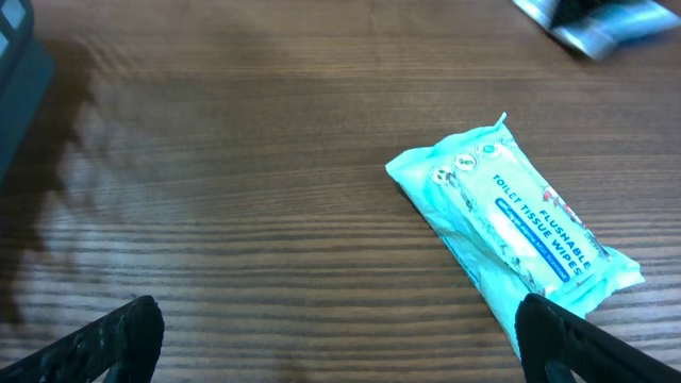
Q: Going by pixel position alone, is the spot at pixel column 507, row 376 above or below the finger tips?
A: The spot at pixel column 507, row 376 appears below the finger tips in the image.
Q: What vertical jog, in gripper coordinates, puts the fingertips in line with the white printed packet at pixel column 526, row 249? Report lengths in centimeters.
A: The TCP, moving up or down in the gripper's own frame to center on the white printed packet at pixel column 526, row 249, needs to go 2.9 cm down.
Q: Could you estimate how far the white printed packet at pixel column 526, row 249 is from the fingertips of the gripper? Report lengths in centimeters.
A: The fingertips are 12.0 cm from the white printed packet at pixel column 526, row 249.
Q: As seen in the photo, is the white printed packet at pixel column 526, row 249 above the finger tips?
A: Yes.
